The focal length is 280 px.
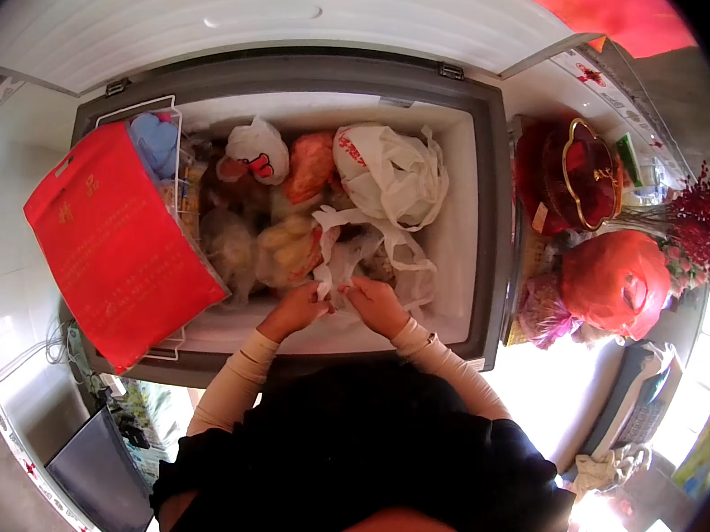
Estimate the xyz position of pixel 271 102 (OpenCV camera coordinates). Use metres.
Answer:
(-0.139, -0.286, 0.406)

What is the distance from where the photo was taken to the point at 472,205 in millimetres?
461

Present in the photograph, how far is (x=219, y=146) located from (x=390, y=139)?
1.341 feet

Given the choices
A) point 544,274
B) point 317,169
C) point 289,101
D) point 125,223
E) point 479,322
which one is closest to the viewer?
point 125,223

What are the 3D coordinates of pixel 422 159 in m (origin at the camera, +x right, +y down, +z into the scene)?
(0.127, -0.198, 0.481)

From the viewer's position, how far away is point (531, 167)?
66.5 cm

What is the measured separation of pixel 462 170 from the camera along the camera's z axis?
481 mm

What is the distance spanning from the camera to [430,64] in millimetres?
363

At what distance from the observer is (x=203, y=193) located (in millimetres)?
597

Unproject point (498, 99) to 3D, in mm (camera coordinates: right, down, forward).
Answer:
(264, -300, 388)

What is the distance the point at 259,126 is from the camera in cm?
45.5

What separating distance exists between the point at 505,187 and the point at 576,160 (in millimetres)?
288

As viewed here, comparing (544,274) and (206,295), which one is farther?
(544,274)

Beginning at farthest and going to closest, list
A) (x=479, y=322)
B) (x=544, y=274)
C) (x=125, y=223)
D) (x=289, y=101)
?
(x=544, y=274) → (x=479, y=322) → (x=289, y=101) → (x=125, y=223)

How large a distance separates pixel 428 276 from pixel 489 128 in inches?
13.14

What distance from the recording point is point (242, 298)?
60.7 cm

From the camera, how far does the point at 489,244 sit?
43.9 cm

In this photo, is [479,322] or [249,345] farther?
[479,322]

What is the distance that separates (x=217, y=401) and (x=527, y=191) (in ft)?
2.872

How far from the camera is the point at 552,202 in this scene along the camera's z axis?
1.811ft

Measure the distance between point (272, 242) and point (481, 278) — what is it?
46.2cm

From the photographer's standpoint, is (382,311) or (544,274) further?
(544,274)

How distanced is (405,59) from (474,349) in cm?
52.0
